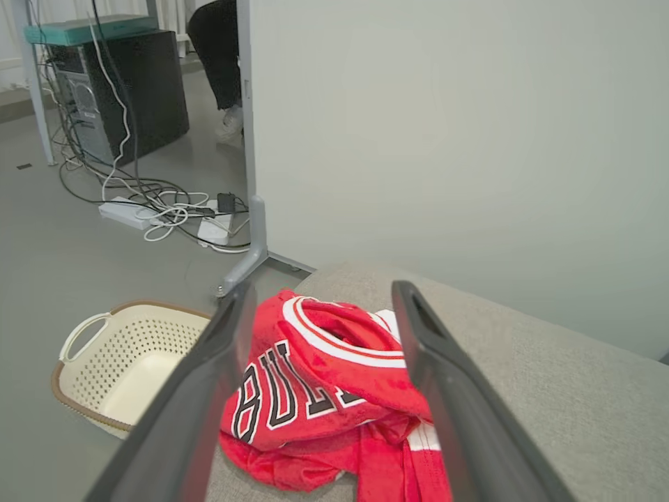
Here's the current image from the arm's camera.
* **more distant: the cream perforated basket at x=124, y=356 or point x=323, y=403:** the cream perforated basket at x=124, y=356
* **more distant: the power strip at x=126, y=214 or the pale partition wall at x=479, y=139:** the power strip
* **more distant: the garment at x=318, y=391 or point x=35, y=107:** point x=35, y=107
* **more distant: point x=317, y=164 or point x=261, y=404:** point x=317, y=164
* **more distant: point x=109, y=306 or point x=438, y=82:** point x=109, y=306
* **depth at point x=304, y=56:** 636 mm
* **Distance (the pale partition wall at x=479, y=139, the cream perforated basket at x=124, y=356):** 772 mm
